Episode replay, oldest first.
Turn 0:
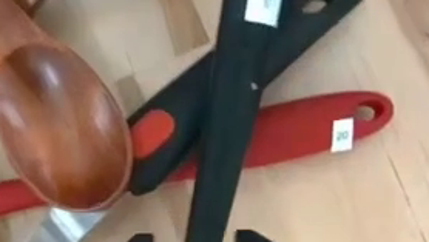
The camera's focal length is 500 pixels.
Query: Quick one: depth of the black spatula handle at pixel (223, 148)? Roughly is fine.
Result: about 167 millimeters
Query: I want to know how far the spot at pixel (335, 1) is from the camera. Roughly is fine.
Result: about 205 millimeters
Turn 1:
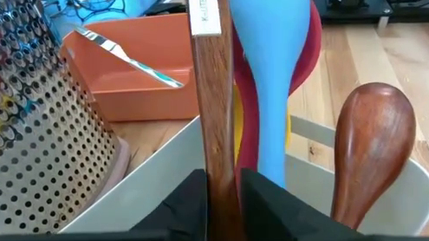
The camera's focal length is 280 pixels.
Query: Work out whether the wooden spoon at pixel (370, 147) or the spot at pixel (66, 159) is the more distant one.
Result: the spot at pixel (66, 159)
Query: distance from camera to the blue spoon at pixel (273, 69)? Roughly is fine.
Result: about 127 millimeters
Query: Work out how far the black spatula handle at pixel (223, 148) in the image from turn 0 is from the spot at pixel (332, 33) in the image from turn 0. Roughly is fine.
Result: about 85 millimeters
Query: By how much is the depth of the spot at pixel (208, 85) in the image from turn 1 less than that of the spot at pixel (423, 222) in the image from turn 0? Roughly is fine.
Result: 117 millimeters
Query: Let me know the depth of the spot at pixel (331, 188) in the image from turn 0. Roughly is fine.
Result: about 209 millimeters
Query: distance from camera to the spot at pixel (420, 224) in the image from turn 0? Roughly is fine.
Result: about 209 millimeters
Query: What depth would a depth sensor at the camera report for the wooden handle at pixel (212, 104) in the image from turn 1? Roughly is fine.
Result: about 92 millimeters
